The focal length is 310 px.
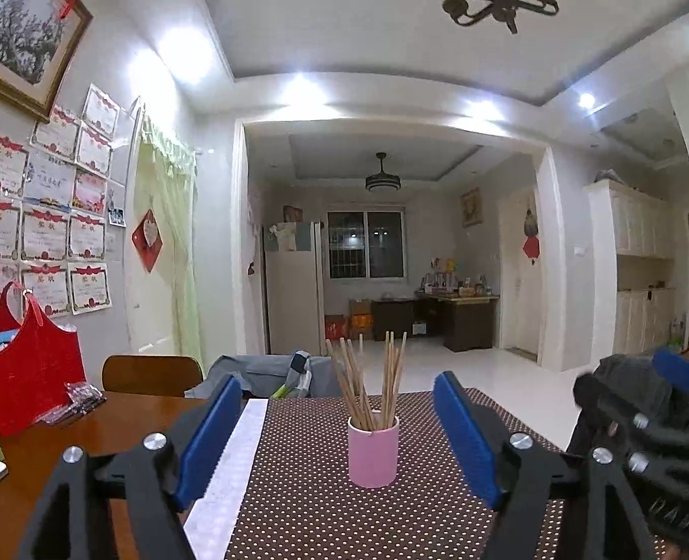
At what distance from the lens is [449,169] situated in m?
4.20

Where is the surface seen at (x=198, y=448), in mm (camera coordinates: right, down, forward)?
(-44, 51, 77)

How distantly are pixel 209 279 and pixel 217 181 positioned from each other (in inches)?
33.02

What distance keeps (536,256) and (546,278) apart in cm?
45.3

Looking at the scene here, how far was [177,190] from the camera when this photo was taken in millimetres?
2005

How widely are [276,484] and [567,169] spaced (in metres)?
3.68

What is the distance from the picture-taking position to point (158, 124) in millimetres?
1592

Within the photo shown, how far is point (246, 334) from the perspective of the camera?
255.8 cm

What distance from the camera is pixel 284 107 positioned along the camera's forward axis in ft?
7.87

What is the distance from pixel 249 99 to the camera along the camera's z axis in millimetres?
2211

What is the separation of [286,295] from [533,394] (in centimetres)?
299.9

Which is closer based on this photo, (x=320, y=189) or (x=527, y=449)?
(x=527, y=449)

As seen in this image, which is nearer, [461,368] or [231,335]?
[231,335]

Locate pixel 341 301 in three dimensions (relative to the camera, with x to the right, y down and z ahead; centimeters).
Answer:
(-5.1, 34.5, 493.2)

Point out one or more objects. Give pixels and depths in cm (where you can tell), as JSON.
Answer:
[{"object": "wooden table", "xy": [141, 414], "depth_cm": 63.6}, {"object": "brown dotted mat", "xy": [334, 540], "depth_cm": 29.9}, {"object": "red basket", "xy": [22, 368]}, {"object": "pink cup", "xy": [373, 457], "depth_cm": 41.3}]

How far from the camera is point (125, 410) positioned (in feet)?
2.09

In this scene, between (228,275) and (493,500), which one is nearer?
(493,500)

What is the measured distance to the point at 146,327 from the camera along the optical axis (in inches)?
66.27
